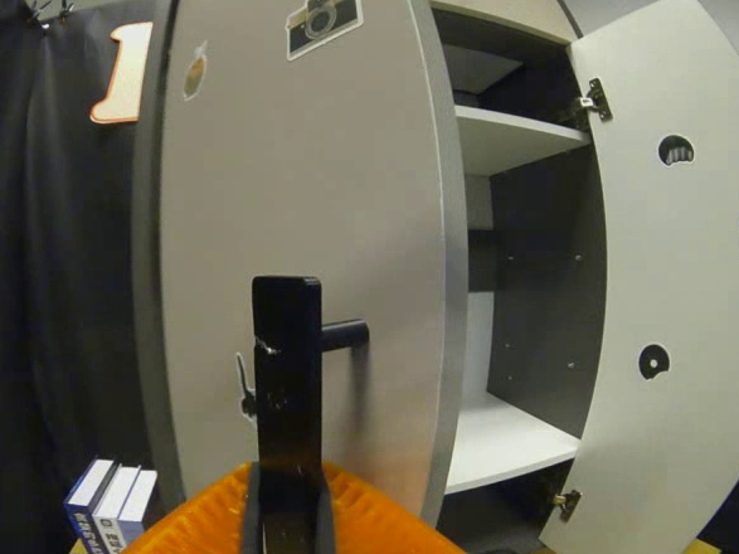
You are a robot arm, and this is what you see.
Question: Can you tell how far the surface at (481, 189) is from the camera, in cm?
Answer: 61 centimeters

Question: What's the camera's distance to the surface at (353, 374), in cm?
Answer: 13 centimeters

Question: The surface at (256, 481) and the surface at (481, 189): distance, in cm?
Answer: 59 centimeters

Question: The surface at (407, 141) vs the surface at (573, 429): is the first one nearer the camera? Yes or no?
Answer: yes

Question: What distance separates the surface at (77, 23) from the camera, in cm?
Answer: 53 centimeters

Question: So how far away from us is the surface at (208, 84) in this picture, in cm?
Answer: 20 centimeters

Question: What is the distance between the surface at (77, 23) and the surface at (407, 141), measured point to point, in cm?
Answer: 95 centimeters

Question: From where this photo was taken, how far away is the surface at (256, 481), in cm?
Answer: 11 centimeters

